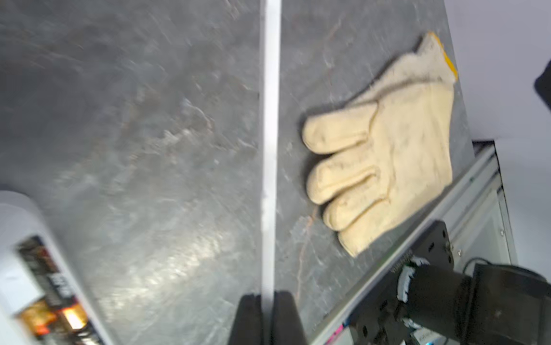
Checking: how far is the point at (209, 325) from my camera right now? About 24.5 cm from the camera.
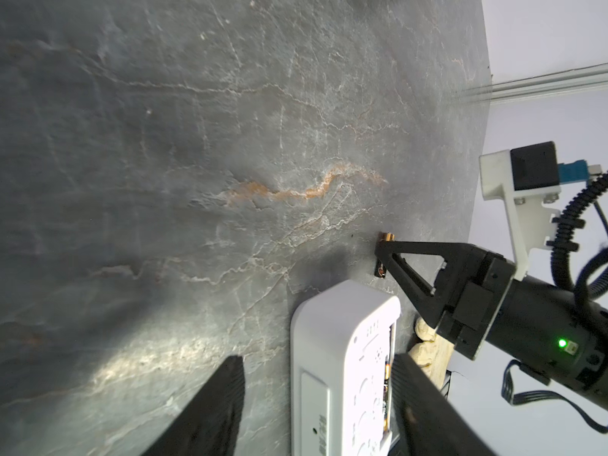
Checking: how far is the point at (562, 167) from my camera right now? About 16.4 cm from the camera.
